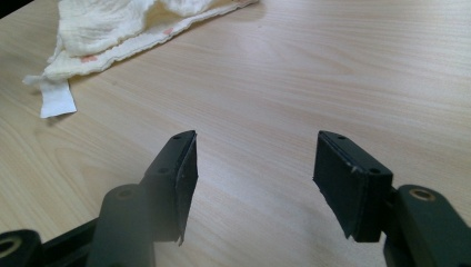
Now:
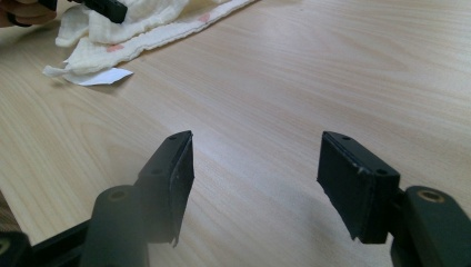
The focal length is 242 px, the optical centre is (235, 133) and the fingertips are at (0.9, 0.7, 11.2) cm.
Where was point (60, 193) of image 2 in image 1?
[35, 219]
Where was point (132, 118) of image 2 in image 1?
[105, 139]
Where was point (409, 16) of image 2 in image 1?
[354, 27]
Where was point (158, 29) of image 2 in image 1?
[128, 41]
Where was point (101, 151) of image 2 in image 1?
[76, 174]
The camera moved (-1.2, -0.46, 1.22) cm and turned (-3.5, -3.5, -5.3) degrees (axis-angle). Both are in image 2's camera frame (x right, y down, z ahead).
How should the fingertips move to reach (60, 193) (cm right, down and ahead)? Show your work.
In image 1: (35, 219)
Lens distortion: small, but the point shifts too little to triangulate reliably
Depth ≈ 16.0 cm
Right of the camera = (x - centre x) * depth / focal length = (60 - 235) * 16.0 / 242 = -11.6 cm
Down from the camera = (y - centre y) * depth / focal length = (193 - 133) * 16.0 / 242 = 4.0 cm
Offset = (right, down, depth) - fingertips = (-11.6, 4.0, 16.0) - (0.9, 0.7, 11.2) = (-12.5, 3.3, 4.8) cm
Would closing now pinch that exact spot? no
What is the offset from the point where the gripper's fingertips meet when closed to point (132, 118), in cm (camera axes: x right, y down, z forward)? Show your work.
In image 1: (105, 139)
Lens distortion: small
With the camera's turn undone = (105, 139) rotated by (3.5, 3.5, 5.3) degrees = (124, 113)
Parallax in x = 124 - 132 = -8 px, too small to triangulate
Depth ≈ 18.8 cm
Right of the camera = (x - centre x) * depth / focal length = (132 - 235) * 18.8 / 242 = -8.0 cm
Down from the camera = (y - centre y) * depth / focal length = (118 - 133) * 18.8 / 242 = -1.2 cm
Offset = (right, down, depth) - fingertips = (-8.0, -1.2, 18.8) - (0.9, 0.7, 11.2) = (-8.9, -1.9, 7.6) cm
Would closing now pinch that exact spot? no
